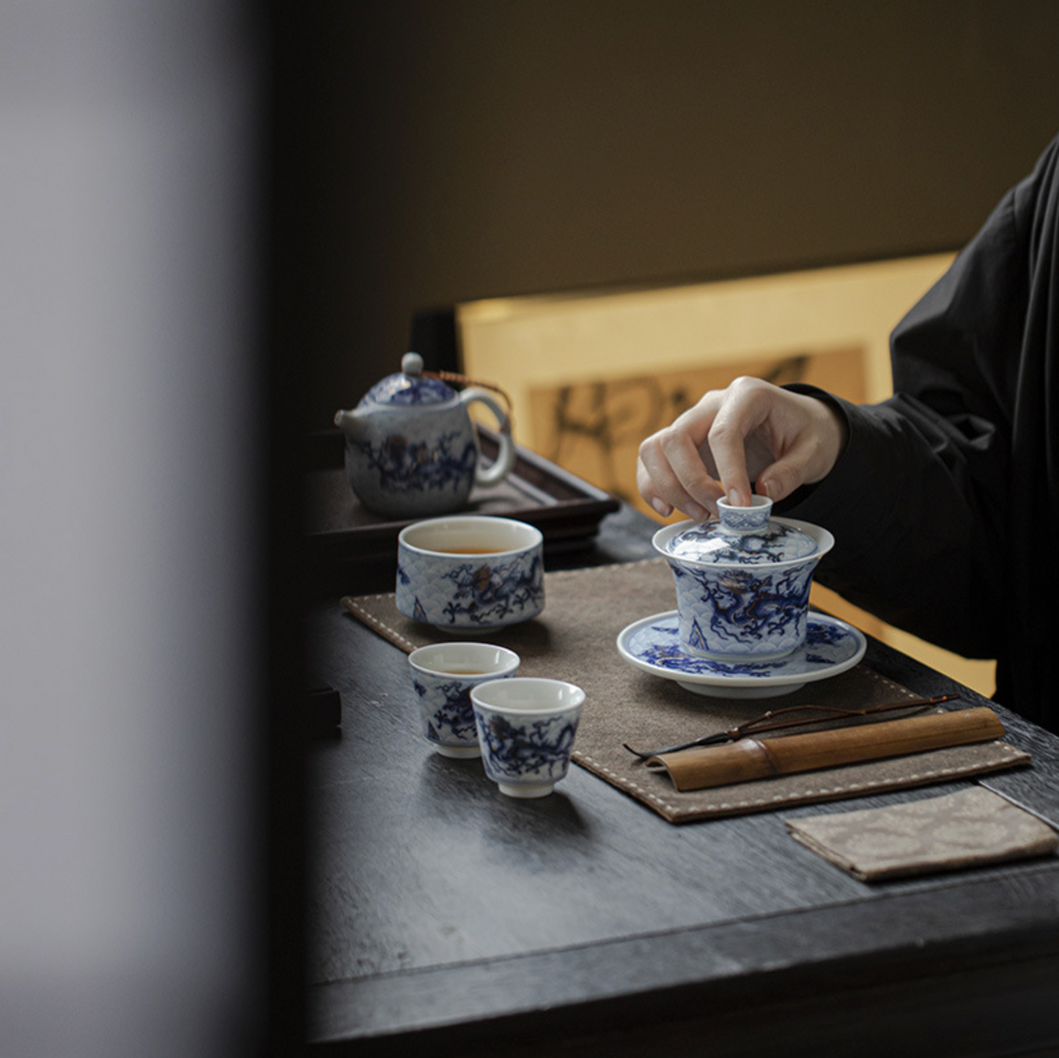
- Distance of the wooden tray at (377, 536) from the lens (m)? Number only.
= 1.131
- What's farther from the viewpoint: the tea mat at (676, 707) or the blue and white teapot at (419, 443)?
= blue and white teapot
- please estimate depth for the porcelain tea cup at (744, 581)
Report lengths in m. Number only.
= 0.894
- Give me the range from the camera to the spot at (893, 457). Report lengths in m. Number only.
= 1.044
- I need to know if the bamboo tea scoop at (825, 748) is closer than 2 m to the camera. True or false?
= True
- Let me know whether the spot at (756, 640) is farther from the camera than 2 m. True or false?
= False
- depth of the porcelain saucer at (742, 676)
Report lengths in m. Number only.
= 0.889
